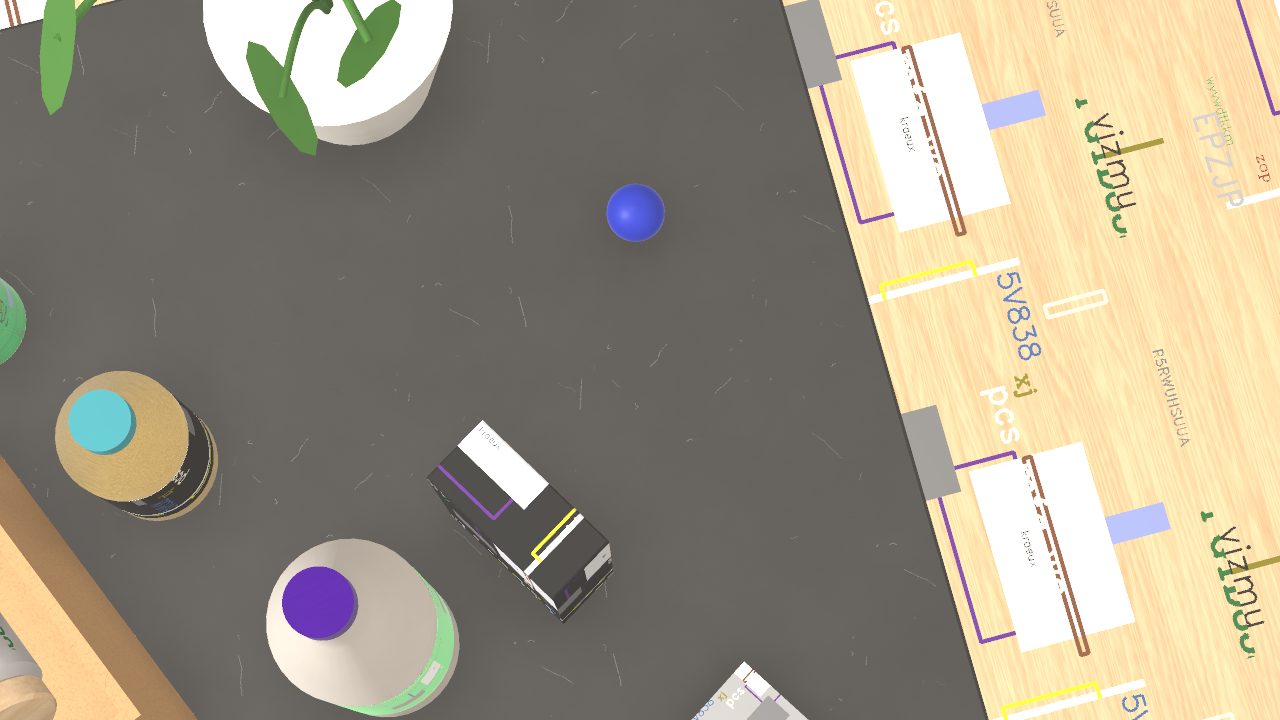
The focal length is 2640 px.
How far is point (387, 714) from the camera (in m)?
1.348
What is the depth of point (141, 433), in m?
1.280
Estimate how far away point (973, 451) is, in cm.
231.8
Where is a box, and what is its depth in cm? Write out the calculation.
Location: (523, 521)
Edge pixels: (492, 553), (554, 489)
Size in the image = sqrt((554 - 492)^2 + (553 - 489)^2) = 89 px
True size ≈ 4.4 cm
Depth = focal length * true size / size in the image = 2640 * 4.4 / 89 = 130.5 cm
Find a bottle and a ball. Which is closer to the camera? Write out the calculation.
Bottle: at (361, 629), depth ≈ 114.5 cm
Ball: at (635, 212), depth ≈ 140.1 cm
Compare the depths: 114.5 < 140.1
Closer to the camera: bottle
